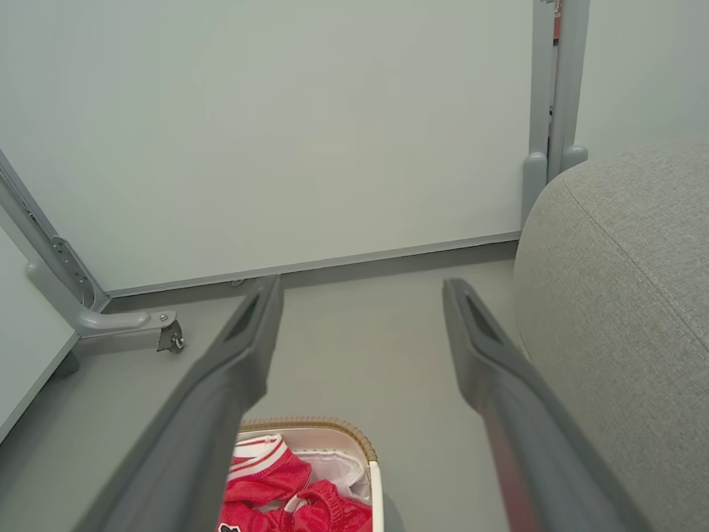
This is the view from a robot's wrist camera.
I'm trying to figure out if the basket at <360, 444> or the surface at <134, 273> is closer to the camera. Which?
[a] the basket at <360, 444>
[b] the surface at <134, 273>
[a]
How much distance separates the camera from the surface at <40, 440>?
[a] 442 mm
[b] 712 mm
[b]
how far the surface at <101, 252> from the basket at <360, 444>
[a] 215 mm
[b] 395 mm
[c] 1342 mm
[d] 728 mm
[d]
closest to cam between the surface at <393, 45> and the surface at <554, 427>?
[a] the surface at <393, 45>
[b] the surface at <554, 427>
[b]
